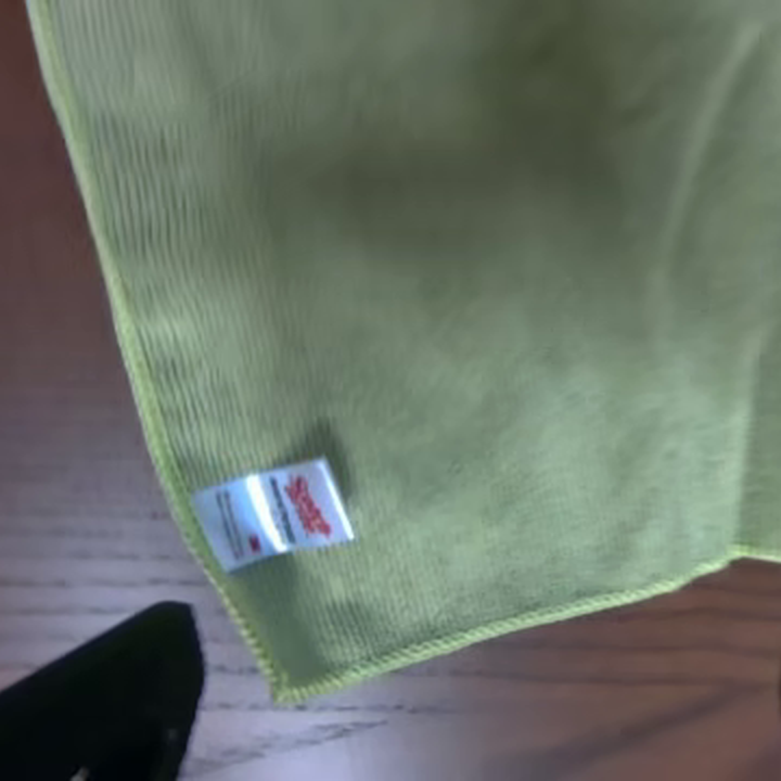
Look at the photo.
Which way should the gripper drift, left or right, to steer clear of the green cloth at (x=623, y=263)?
Left
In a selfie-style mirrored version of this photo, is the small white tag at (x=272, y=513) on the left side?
No
